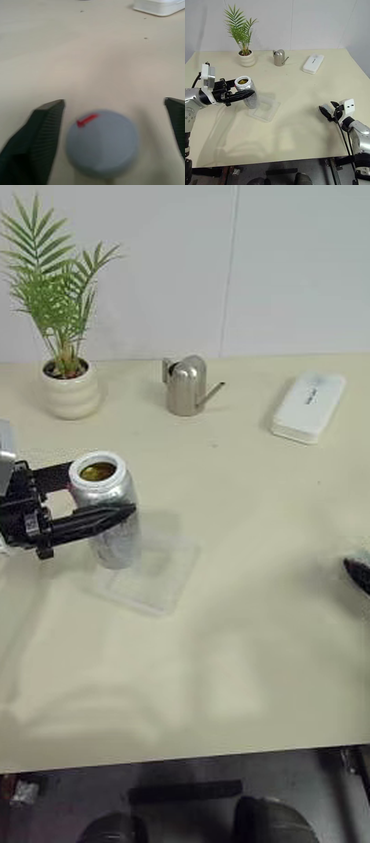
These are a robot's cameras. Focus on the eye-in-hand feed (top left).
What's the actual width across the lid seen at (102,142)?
0.044 meters.

